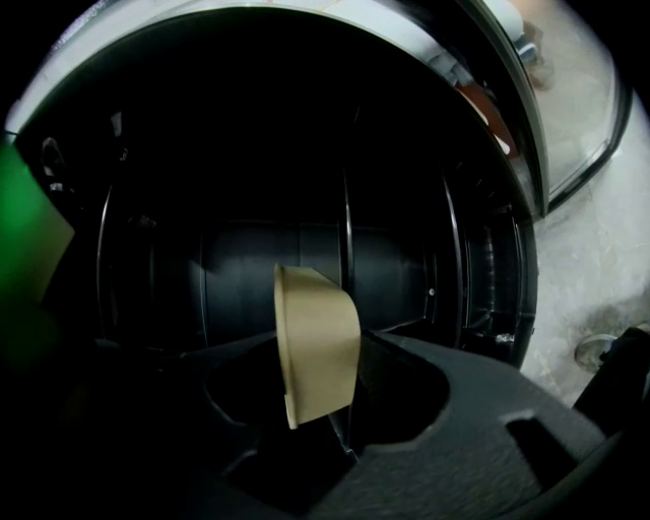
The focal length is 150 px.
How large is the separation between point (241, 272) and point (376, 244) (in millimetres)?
320

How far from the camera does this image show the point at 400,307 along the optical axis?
39.8 cm

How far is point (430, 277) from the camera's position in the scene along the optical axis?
1.408ft

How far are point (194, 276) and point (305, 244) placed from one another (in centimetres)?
24.0

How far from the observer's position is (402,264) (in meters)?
0.406

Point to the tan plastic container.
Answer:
(316, 339)

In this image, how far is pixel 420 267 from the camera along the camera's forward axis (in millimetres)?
428

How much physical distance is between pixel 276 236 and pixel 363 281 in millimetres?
226

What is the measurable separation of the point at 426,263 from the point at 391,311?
19.1 cm

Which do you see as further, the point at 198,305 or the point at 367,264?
the point at 367,264

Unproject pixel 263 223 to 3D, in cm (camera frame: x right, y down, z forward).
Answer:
(-13.0, -7.1, 30.0)

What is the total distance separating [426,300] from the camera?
16.93 inches

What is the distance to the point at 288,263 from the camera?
0.310m

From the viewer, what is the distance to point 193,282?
248 millimetres

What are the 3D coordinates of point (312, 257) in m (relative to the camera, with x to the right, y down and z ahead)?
(-0.030, -0.001, 0.325)

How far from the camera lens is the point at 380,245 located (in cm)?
38.5

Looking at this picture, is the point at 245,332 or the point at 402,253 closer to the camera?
the point at 245,332
